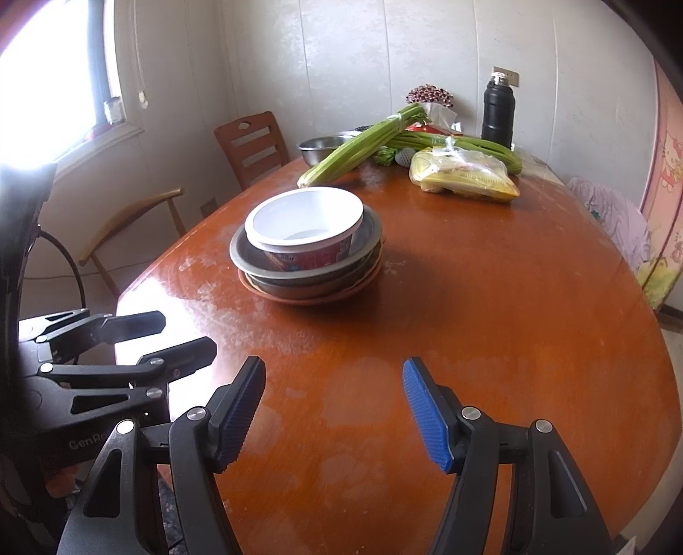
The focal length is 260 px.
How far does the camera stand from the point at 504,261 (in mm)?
291

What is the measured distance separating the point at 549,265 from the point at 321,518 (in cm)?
38.7

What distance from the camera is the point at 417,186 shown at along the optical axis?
47.4 centimetres

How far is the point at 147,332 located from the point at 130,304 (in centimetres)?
21.2

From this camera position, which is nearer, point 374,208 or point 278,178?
point 374,208

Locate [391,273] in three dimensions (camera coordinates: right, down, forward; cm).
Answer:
(6.0, -2.1, 28.8)

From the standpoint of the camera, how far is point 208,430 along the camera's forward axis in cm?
7.0

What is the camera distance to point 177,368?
11.3 centimetres

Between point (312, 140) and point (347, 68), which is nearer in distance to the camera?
point (312, 140)

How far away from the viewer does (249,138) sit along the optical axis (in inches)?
43.49

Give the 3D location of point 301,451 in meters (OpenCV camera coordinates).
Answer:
(-0.025, 0.112, 0.160)

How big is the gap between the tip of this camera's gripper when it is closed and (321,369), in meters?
0.086

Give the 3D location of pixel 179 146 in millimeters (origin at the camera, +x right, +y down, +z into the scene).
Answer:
(-720, -668, 914)

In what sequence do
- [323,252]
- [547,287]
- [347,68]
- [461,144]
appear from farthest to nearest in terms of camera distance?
[347,68], [461,144], [547,287], [323,252]

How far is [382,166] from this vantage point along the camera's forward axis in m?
0.580

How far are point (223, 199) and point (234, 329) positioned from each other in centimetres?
128.2

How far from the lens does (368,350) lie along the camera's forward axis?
0.219 meters

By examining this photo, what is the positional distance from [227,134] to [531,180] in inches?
44.74

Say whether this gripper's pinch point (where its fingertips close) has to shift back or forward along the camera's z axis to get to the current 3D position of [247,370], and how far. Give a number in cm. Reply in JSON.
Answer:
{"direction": "back", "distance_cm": 2.5}

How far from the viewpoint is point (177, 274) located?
332 mm

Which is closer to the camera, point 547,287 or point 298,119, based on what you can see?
point 547,287

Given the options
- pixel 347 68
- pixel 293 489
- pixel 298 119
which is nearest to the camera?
pixel 293 489

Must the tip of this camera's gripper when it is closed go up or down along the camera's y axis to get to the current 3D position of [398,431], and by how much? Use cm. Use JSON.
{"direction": "down", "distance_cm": 6.2}

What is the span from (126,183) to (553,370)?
4.145 ft

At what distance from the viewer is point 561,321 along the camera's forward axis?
0.211 metres

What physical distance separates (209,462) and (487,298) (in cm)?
27.7

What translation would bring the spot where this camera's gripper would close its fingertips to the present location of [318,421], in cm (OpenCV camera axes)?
(-1.5, 5.8, 4.7)
